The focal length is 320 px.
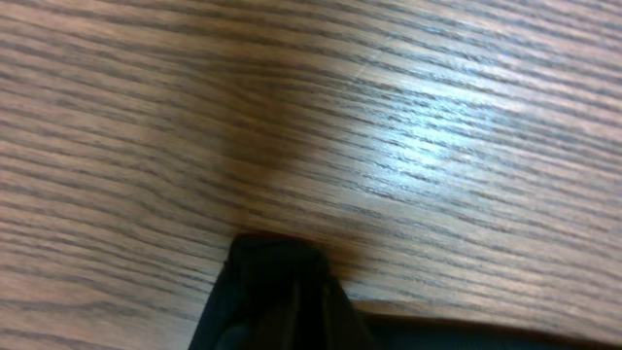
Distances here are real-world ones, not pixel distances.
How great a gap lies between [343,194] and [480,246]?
4.5cm

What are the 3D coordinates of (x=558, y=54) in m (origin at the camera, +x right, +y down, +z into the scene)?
(0.066, -0.033, 0.084)

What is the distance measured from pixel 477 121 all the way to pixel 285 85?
5.5cm

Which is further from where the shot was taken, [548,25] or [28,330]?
[28,330]

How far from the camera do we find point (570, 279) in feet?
0.32

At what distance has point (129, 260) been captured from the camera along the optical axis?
0.329 feet

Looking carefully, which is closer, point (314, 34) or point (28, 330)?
point (314, 34)

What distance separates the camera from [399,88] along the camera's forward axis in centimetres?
8.7

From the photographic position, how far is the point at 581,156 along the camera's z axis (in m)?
0.09

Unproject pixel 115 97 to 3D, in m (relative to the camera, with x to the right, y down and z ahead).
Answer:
(-0.057, -0.023, 0.091)

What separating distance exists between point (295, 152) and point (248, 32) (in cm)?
3.5

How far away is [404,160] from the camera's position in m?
0.09

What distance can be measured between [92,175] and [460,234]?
0.11 metres

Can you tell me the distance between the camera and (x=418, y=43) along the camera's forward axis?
85 millimetres

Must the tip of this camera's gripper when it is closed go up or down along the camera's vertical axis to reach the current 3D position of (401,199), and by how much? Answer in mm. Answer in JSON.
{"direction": "up", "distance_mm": 27}

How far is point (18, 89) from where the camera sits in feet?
0.30

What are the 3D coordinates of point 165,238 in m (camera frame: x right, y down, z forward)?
(-0.046, 0.020, 0.098)

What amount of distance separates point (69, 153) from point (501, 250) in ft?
0.44

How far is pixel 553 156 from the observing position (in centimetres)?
8.9

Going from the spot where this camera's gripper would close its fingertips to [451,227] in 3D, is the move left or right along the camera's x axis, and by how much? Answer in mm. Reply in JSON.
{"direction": "right", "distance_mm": 43}

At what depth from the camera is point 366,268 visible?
0.321 feet

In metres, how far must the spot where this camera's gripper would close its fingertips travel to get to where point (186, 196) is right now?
0.05

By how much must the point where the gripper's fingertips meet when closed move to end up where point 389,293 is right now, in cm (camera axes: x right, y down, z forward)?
(2.5, 0.3, 0.4)

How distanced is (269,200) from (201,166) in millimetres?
22
